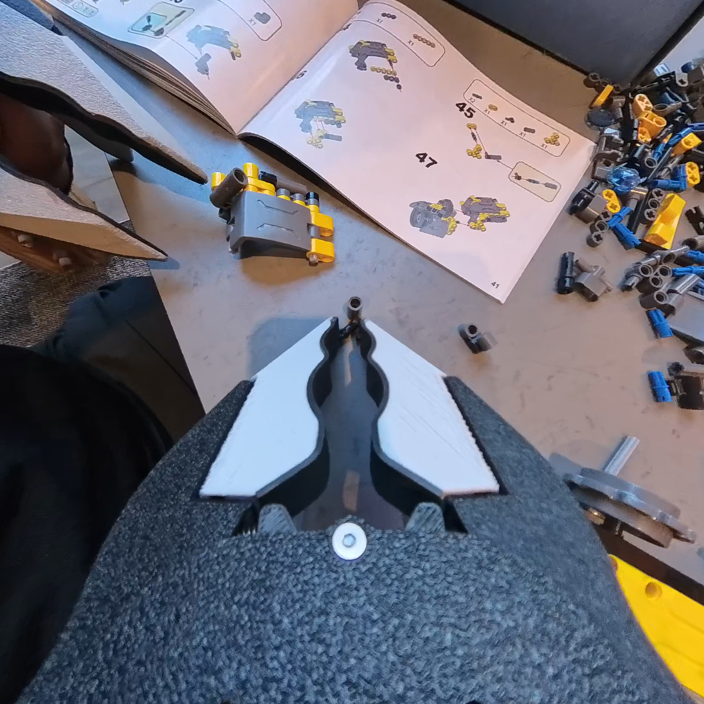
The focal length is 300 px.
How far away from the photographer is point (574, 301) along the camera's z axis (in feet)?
0.531

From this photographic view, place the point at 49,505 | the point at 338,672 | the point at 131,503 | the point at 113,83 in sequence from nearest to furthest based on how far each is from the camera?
1. the point at 338,672
2. the point at 131,503
3. the point at 113,83
4. the point at 49,505

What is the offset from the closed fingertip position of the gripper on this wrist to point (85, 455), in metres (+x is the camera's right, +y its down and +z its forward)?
(-0.160, 0.077, 0.025)

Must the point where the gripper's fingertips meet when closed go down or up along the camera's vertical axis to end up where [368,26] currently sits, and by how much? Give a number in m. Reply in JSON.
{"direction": "up", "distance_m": 0.182}

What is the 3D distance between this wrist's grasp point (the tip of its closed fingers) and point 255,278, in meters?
0.058

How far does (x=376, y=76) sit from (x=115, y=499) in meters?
0.296

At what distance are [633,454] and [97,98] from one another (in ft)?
0.940

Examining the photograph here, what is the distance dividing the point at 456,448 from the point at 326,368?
0.161 feet

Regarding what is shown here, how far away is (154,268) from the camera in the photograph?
0.158 m

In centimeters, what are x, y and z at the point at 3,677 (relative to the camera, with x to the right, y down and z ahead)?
(-14.0, 13.0, 11.9)

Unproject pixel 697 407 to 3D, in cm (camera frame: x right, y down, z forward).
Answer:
(16.9, 2.7, 14.5)

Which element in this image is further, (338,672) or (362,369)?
(362,369)

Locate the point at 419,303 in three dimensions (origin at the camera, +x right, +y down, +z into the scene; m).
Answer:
(0.036, -0.026, 0.159)

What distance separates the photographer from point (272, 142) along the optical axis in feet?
0.529

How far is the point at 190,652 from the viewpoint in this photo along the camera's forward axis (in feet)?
0.130

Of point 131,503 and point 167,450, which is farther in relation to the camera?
point 167,450

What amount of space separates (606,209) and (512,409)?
0.131 m

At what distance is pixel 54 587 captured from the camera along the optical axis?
13.7 cm

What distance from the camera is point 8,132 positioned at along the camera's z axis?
0.146m

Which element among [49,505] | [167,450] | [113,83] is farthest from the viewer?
[167,450]

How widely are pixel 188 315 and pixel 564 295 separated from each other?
0.203 m

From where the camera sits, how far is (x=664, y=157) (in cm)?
17.7

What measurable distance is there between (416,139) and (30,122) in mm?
203

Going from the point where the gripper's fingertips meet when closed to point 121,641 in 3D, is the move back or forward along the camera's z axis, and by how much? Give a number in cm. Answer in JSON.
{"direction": "back", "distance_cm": 11.2}

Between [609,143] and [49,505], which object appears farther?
[609,143]

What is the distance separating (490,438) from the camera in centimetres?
7.6

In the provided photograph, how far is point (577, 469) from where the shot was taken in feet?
0.469
